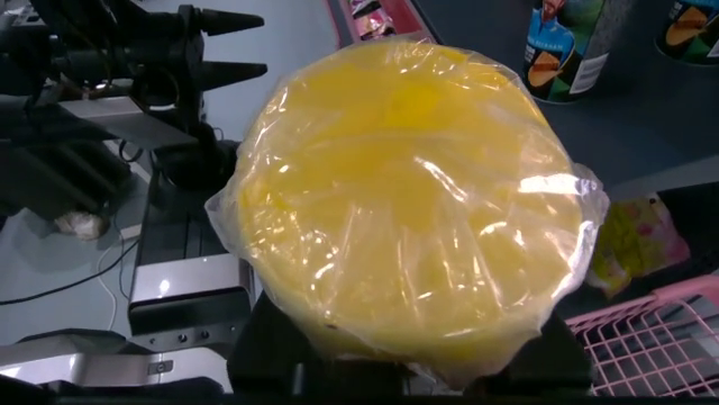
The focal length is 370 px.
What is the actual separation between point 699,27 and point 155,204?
62.0 centimetres

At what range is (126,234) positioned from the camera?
153.3 centimetres

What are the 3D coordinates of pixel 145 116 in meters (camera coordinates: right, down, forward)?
(-0.237, -0.096, 0.407)

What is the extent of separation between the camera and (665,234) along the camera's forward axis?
0.48 metres

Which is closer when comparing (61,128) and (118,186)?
(61,128)

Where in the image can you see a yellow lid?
(410,192)

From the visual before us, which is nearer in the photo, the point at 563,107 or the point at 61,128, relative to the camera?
the point at 563,107

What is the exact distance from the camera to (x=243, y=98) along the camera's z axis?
1.92 metres

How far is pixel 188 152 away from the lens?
0.47 m

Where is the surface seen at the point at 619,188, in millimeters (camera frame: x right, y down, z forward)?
(197, -11, 276)

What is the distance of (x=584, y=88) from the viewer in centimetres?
30.7

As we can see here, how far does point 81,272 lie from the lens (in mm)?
1494

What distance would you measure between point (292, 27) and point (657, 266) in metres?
2.12

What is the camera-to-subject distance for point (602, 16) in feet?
0.82

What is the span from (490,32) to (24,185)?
172.8cm

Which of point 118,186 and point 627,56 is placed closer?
point 627,56

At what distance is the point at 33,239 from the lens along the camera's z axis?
1.64 m

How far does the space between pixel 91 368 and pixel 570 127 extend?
1.658ft
